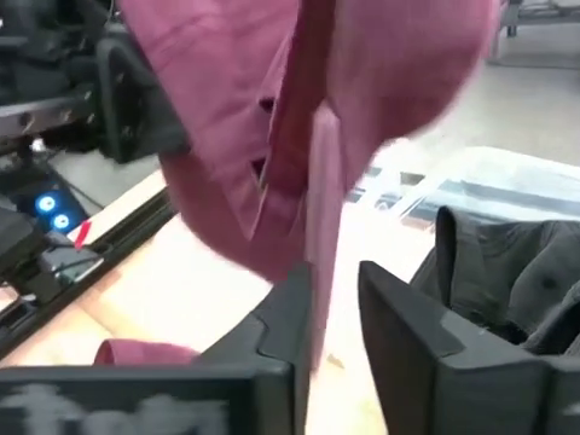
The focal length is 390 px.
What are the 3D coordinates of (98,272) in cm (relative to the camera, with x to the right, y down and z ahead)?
(-29.9, 8.6, 62.4)

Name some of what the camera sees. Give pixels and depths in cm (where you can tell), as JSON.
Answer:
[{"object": "hat", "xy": [283, 133]}, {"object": "bin", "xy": [512, 186], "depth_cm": 36.4}]

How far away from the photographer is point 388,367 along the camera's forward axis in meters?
0.083

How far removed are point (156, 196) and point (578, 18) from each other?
2.956 metres

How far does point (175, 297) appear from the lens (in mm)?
555

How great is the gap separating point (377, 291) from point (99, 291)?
24.03 inches

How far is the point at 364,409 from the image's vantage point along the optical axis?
0.370m

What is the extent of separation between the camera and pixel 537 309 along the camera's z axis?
30.4cm

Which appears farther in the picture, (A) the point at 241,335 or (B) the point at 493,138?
(B) the point at 493,138

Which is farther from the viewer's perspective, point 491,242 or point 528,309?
point 491,242

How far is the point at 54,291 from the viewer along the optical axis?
587 mm

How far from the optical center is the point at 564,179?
0.326 meters

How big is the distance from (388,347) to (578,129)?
8.202ft

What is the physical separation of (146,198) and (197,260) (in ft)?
0.823

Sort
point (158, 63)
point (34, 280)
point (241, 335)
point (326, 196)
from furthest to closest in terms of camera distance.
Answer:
1. point (34, 280)
2. point (158, 63)
3. point (326, 196)
4. point (241, 335)

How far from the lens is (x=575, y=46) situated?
269.2 centimetres

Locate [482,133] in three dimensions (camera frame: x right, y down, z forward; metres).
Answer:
(1.111, -0.484, 2.211)

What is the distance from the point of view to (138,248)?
667 millimetres
